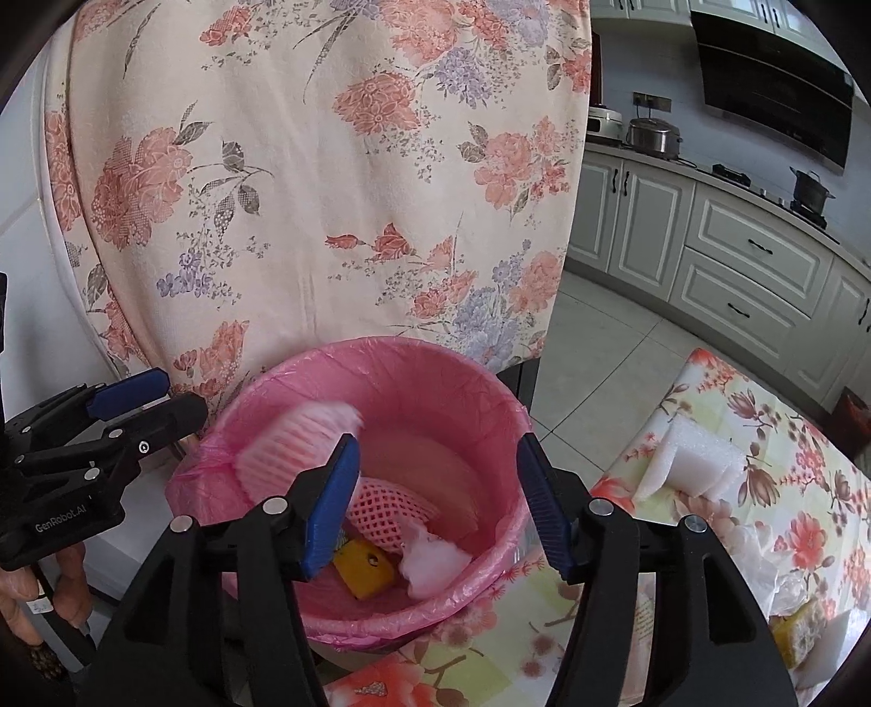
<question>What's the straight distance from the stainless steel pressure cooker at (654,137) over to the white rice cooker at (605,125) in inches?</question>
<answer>That's roughly 12.9 inches.</answer>
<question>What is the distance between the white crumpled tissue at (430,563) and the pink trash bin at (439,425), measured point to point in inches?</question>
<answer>Estimated: 5.3 inches.</answer>
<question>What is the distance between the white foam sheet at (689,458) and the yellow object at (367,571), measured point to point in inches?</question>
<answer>Straight line: 12.7 inches.</answer>
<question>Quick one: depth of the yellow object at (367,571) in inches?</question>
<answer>Maybe 11.6 inches.</answer>
